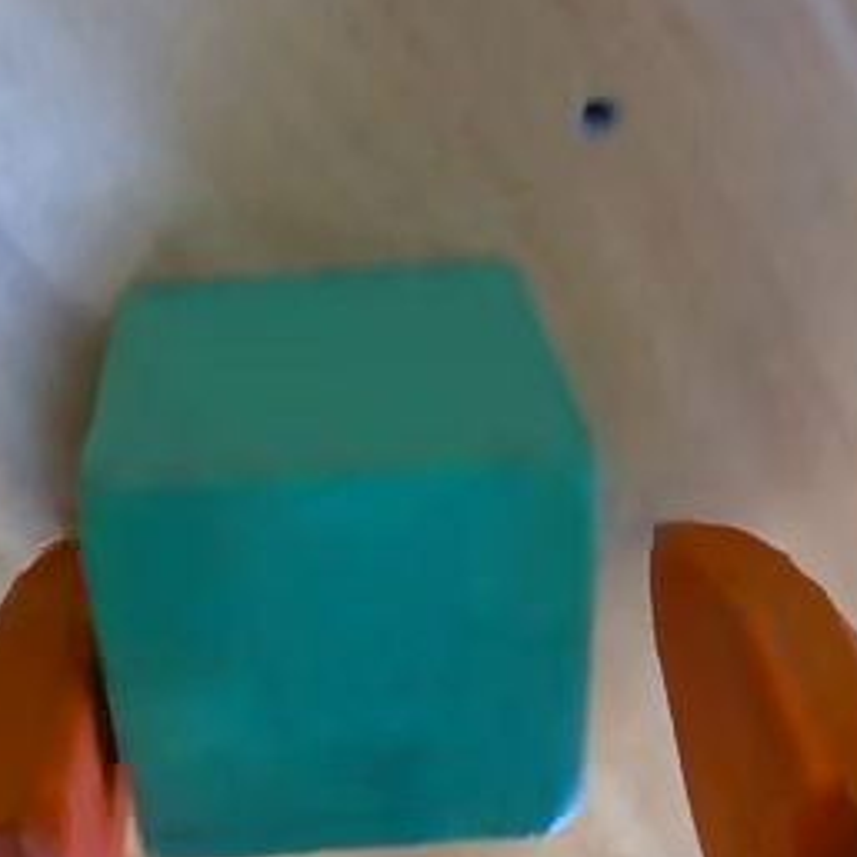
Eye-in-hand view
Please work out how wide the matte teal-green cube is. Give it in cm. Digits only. 4.0
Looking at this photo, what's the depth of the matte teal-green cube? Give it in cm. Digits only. 10.0
